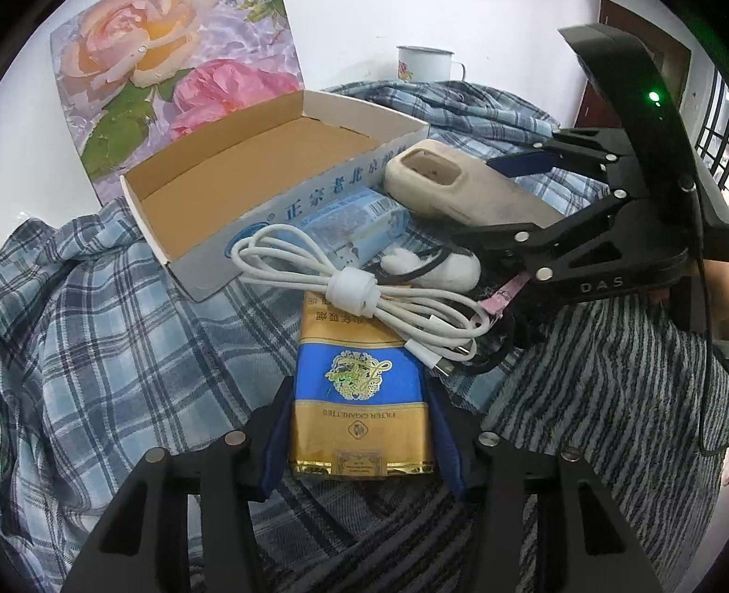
- What is the distance between the gold-blue cigarette pack at (360,395) and the spot at pixel (369,339), measured point to point? I need it in m.
- 0.024 m
- Tell me the distance between the spot at pixel (257,390) and the spot at pixel (485,472). I need it in m.
- 0.094 m
- Give me the direct distance from the spot at pixel (262,315) to the spot at pixel (355,315). I need it in m.
- 0.059 m
- I'd like to know the distance between the spot at pixel (531,459) and the spot at pixel (553,279). I need it in m.
- 0.072 m
- When you look at this photo, can you tell me which of the two, the gold-blue cigarette pack at (360,395) or the spot at pixel (355,315), is positioned farther away from the camera that took it?
- the spot at pixel (355,315)
